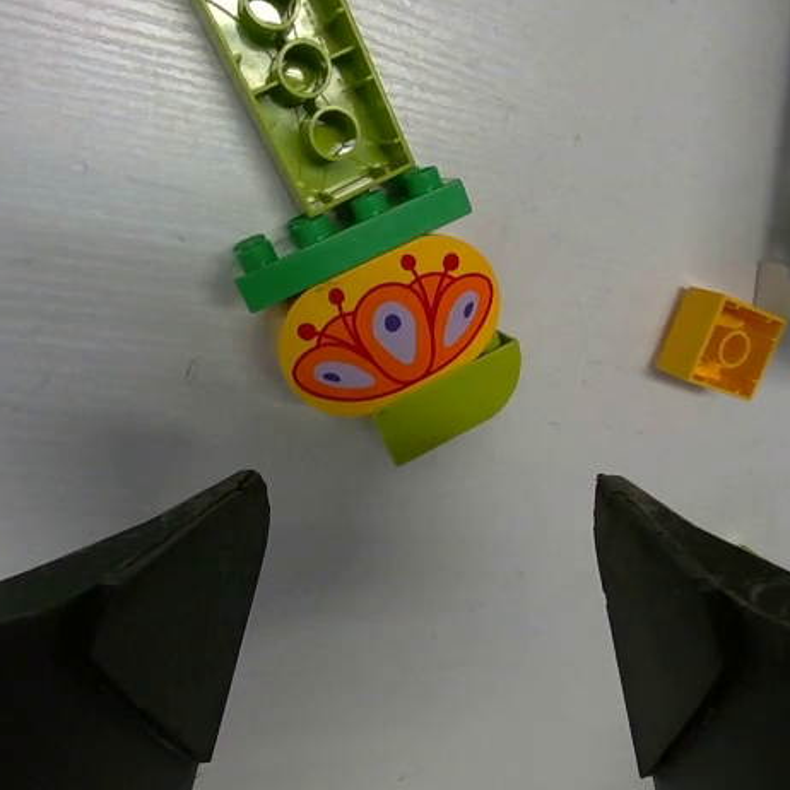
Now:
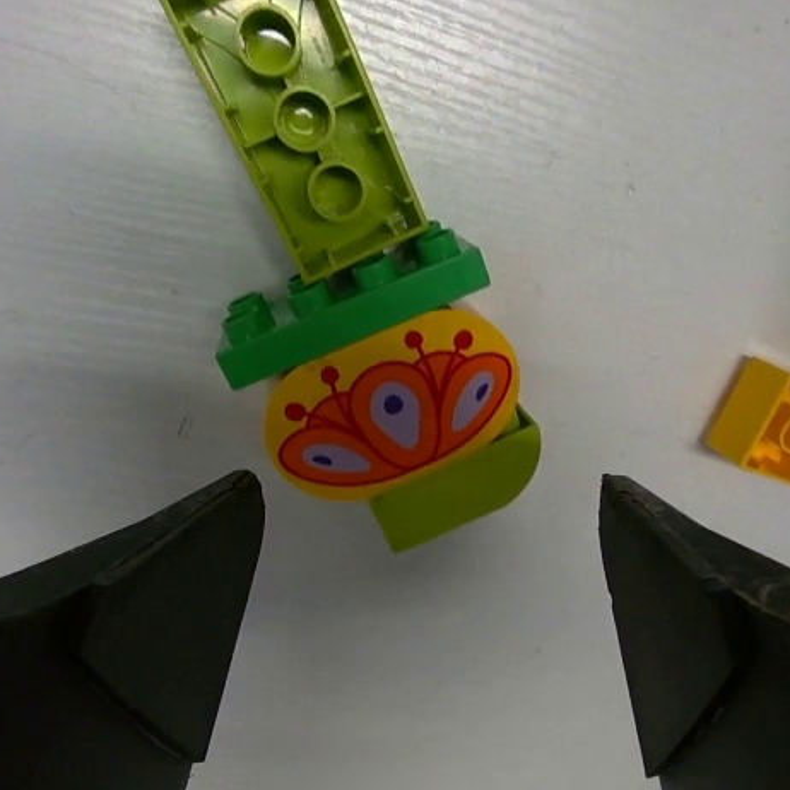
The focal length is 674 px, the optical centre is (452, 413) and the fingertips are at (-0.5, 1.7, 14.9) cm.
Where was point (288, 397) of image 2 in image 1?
[300, 318]
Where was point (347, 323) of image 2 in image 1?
[350, 248]
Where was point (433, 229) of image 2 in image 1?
[418, 167]
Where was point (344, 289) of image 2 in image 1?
[344, 221]
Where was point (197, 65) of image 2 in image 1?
[205, 21]
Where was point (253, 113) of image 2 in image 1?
[255, 68]
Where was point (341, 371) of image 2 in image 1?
[346, 293]
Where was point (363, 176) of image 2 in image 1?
[356, 120]
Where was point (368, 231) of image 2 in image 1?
[361, 171]
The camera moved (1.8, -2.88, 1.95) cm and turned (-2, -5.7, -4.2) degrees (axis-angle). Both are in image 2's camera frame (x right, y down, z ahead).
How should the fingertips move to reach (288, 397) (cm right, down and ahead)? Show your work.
In image 1: (300, 318)
Lens distortion: small
With the camera's turn undone = (300, 318) rotated by (2, 5.7, 4.2) degrees = (377, 287)
Disparity in y = 287 - 397 = -110 px
Pixels from centre = 287 - 413 = -126 px
Depth = (focal length * move down - pixels from centre * move ahead) / disparity = (674 * (-2.88) - (-126) * 1.95) / (-110) = (-1941.12 - (-245.7)) / (-110) = -1695.42 / (-110) = 15.4 cm
Right of the camera = (x - centre x) * depth / focal length = (288 - 452) * 15.4 / 674 = -3.7 cm
Down from the camera = (y - centre y) * depth / focal length = (397 - 413) * 15.4 / 674 = -0.4 cm
Offset = (right, down, depth) - fingertips = (-3.7, -0.4, 15.4) - (-0.5, 1.7, 14.9) = (-3.2, -2.1, 0.5) cm
Between the fingers? no
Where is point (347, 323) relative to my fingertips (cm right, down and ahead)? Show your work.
In image 1: (350, 248)
Lens distortion: small
With the camera's turn undone = (350, 248) rotated by (2, 5.7, 4.2) degrees = (430, 220)
Disparity in y = 220 - 323 = -103 px
Pixels from centre = 220 - 413 = -193 px
Depth = (focal length * move down - pixels from centre * move ahead) / disparity = (674 * (-2.88) - (-193) * 1.95) / (-103) = (-1941.12 - (-376.35)) / (-103) = -1564.77 / (-103) = 15.2 cm
Right of the camera = (x - centre x) * depth / focal length = (347 - 452) * 15.2 / 674 = -2.4 cm
Down from the camera = (y - centre y) * depth / focal length = (323 - 413) * 15.2 / 674 = -2.0 cm
Offset = (right, down, depth) - fingertips = (-2.4, -2.0, 15.2) - (-0.5, 1.7, 14.9) = (-1.9, -3.7, 0.3) cm
Between the fingers? no
